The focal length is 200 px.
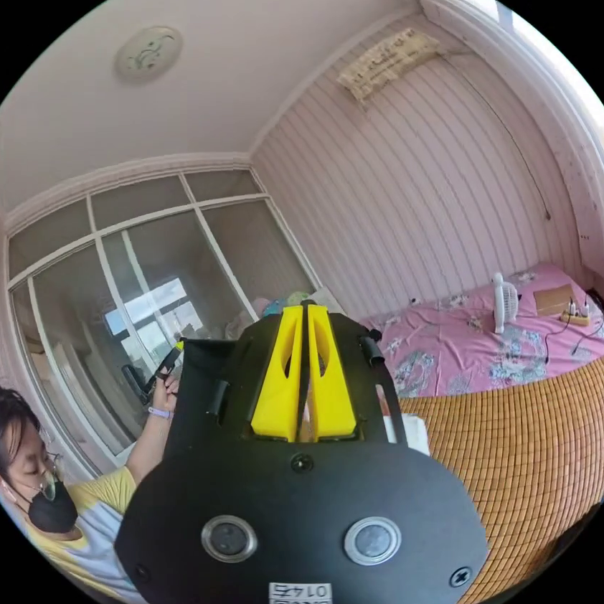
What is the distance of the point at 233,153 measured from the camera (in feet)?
6.45

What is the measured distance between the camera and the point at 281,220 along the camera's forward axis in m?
2.15

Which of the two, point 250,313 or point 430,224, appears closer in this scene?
point 430,224

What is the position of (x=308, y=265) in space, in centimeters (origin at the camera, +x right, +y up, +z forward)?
(7.2, 38.7, 212.6)

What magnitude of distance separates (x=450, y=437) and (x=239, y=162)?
297.6cm

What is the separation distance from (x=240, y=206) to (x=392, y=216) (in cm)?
154.1

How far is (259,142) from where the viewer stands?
1910mm

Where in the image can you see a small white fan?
(505, 302)

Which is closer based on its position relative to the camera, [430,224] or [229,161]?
[430,224]

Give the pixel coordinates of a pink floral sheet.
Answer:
[460, 341]

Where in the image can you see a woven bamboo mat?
(546,456)

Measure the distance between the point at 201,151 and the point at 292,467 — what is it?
2619 mm

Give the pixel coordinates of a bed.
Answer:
(531, 413)

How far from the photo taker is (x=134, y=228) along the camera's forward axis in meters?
1.34

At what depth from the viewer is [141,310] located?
1.30 m

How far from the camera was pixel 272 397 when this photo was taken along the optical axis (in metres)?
0.07

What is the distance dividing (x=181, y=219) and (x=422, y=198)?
81.44 inches

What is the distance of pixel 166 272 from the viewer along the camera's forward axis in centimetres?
146.9

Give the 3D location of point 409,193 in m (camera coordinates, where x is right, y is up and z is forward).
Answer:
(0.798, 0.815, 1.249)

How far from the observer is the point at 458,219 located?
1.09 metres
